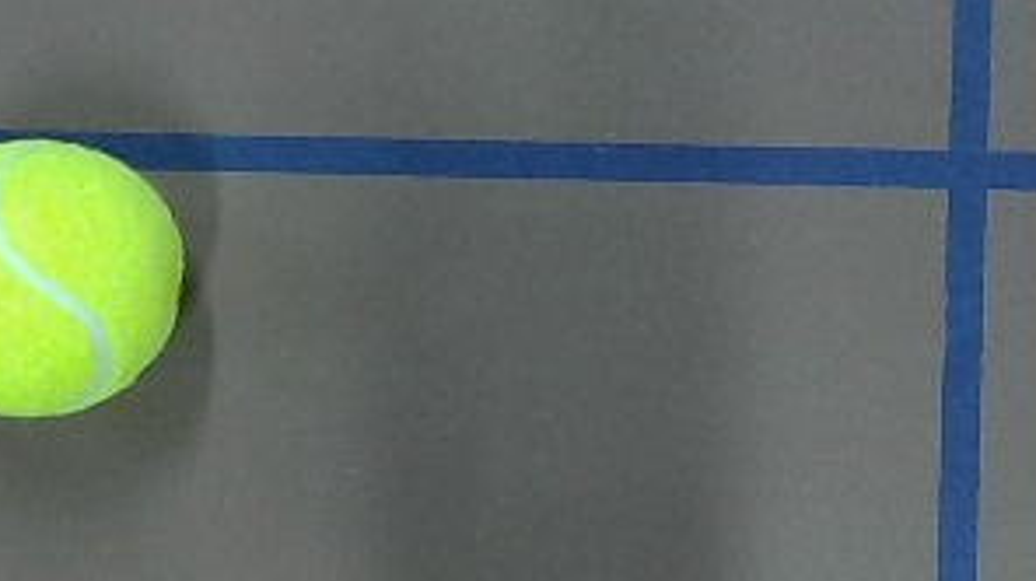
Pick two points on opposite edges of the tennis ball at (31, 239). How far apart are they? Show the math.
True size ≈ 6.5 cm
Opposite edges: (31, 141), (31, 414)
Size in pixels = 414 - 141 = 273 px
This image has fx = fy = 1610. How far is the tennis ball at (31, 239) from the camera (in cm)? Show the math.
Distance = focal length · true size / size in pixels = 1610 · 6.5 / 273 = 38.3 cm
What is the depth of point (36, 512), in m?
0.427
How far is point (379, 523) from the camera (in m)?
0.421
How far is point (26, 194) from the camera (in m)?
0.374
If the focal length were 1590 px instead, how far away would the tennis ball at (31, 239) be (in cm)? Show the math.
Distance = focal length · true size / size in pixels = 1590 · 6.5 / 273 = 37.9 cm
